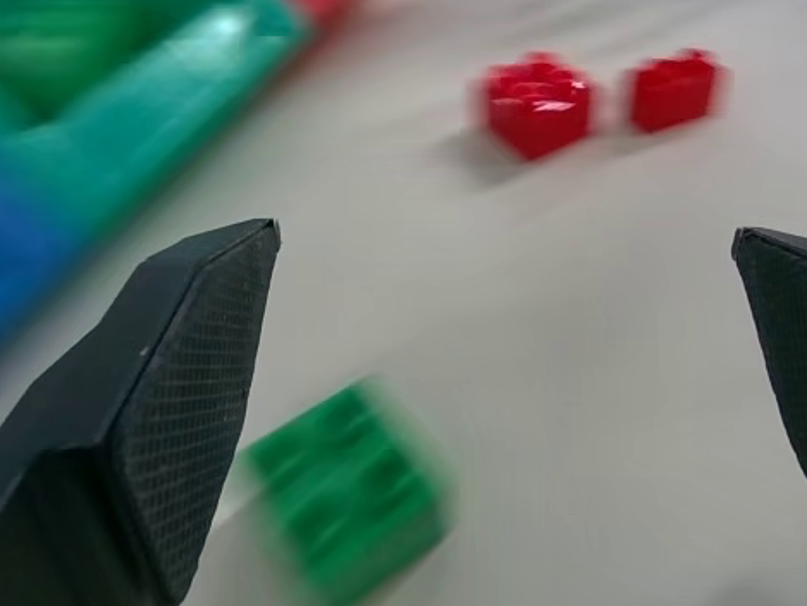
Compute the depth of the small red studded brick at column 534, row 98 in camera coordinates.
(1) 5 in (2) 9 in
(2)

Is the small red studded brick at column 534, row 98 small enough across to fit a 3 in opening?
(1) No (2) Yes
(2)

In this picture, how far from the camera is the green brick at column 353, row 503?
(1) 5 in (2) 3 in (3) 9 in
(1)

